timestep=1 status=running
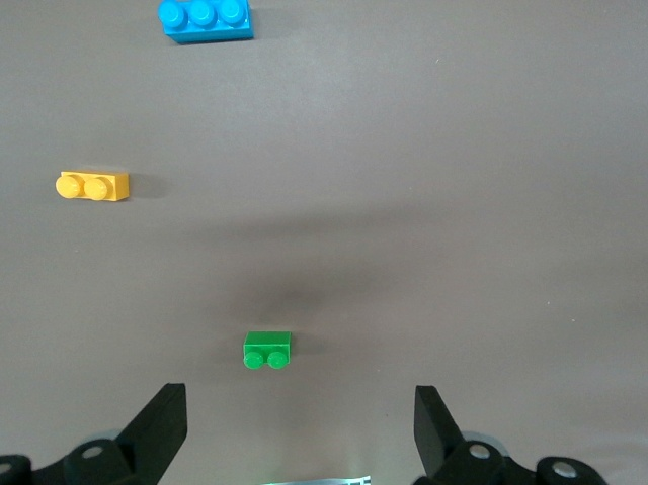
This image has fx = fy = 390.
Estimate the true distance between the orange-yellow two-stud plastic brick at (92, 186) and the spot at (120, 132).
3.3 inches
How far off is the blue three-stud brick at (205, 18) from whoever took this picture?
16.3 inches
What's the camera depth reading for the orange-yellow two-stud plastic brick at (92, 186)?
17.9 inches
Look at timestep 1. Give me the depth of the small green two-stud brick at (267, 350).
21.5 inches
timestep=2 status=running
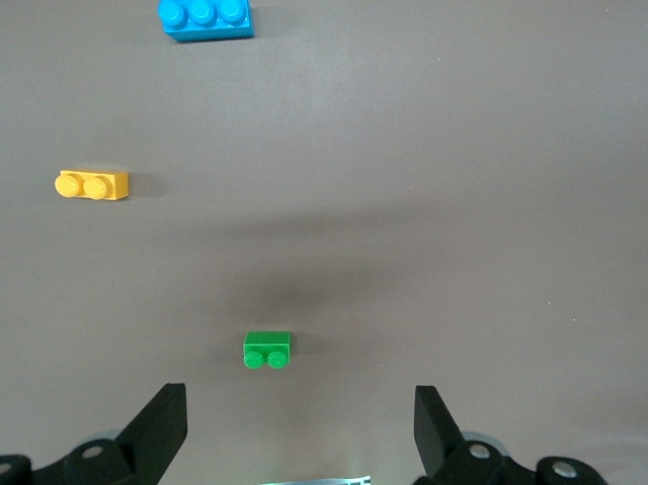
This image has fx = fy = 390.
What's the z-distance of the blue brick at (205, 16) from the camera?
16.2 inches
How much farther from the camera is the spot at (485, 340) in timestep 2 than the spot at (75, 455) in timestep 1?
19.3 inches
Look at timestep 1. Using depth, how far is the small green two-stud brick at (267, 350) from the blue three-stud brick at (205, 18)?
16.2 inches
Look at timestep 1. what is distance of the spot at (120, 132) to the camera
19.3 inches
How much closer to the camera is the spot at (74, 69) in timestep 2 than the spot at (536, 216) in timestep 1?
3.3 inches
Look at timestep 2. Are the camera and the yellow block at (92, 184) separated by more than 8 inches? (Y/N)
Y
